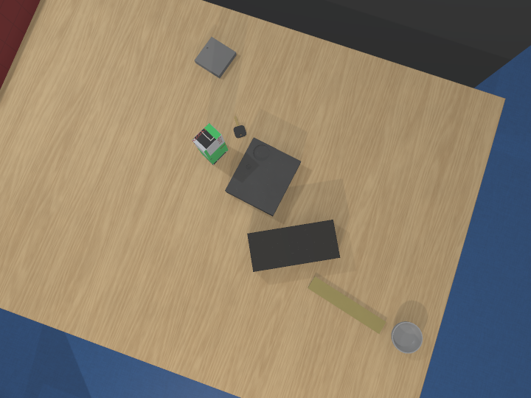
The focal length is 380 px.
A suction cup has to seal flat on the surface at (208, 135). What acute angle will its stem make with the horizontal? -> Roughly 90°.
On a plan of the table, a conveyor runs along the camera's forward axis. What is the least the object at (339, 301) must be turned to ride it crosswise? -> Roughly 32°.
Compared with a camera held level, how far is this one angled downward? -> Roughly 83°.
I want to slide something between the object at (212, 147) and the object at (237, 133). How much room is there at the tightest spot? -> Roughly 1.4 inches.
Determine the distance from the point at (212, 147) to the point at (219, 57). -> Roughly 10.5 inches.
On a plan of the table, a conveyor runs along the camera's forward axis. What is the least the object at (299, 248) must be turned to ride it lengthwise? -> Roughly 84°.
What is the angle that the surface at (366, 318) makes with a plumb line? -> Roughly 90°.
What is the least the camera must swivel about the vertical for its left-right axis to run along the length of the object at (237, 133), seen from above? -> Roughly 73°.
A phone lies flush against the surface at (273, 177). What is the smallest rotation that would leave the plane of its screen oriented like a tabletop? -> Roughly 0°.
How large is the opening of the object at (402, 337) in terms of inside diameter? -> Roughly 2.5 inches.
